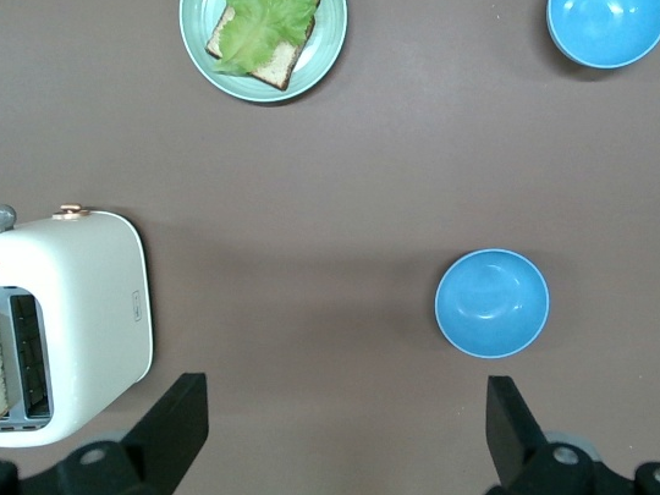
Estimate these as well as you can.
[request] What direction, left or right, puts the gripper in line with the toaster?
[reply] Left.
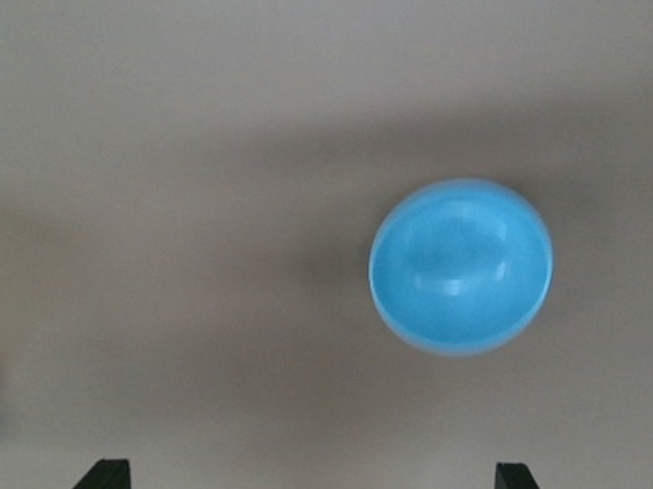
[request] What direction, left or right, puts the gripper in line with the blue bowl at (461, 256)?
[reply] Right.
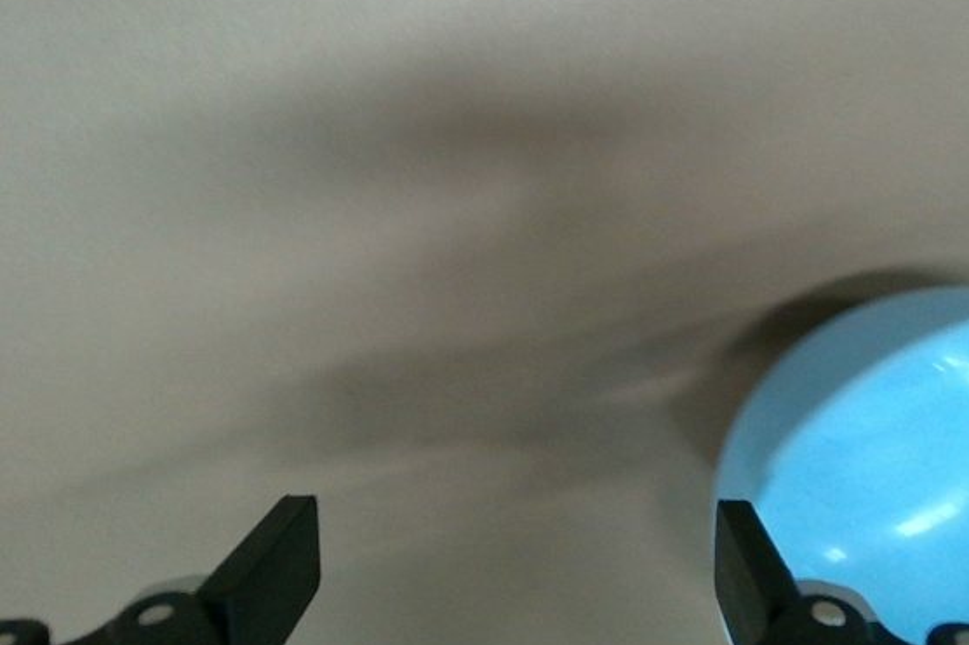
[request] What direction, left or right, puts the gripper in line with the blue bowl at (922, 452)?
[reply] Right.
